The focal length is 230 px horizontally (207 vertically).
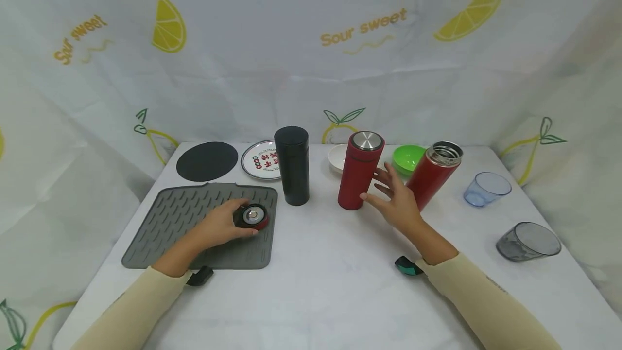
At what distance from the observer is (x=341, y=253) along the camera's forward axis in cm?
48.8

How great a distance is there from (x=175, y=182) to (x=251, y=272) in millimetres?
361

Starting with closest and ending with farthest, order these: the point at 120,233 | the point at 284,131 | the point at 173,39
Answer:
the point at 284,131 < the point at 173,39 < the point at 120,233

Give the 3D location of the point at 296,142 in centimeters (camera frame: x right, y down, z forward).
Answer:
(-1.4, -6.8, 42.3)

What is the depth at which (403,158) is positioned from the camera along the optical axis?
622mm

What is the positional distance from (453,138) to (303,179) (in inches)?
20.48

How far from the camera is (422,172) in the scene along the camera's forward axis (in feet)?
1.491

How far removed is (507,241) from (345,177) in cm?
35.3

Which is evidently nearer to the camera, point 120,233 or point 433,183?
point 433,183

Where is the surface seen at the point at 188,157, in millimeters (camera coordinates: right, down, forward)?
(-464, -80, 903)

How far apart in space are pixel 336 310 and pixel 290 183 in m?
0.290

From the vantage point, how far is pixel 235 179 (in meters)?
0.634

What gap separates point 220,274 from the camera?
0.463 metres

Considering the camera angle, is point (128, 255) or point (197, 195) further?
point (197, 195)

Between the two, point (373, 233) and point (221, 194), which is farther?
point (221, 194)

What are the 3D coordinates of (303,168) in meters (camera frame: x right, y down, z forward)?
(-0.003, -0.016, 0.489)

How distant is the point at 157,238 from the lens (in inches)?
20.64

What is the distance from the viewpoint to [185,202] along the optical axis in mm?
589

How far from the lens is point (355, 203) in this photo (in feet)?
1.772

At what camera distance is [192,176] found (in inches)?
36.49

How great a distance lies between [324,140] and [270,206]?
0.949 feet

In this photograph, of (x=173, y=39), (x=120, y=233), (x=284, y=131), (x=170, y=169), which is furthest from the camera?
(x=170, y=169)

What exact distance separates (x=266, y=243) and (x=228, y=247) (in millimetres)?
83
